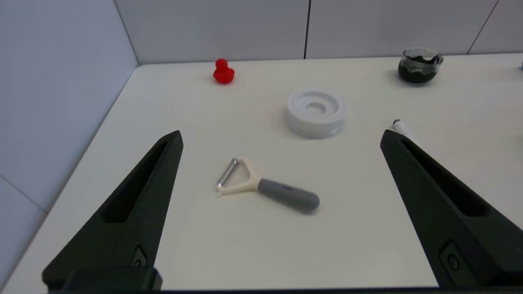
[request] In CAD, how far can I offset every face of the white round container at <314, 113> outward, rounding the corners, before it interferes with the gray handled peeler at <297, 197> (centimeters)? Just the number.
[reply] 11.2
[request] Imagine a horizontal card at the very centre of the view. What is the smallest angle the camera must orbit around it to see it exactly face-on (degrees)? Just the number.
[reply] 45
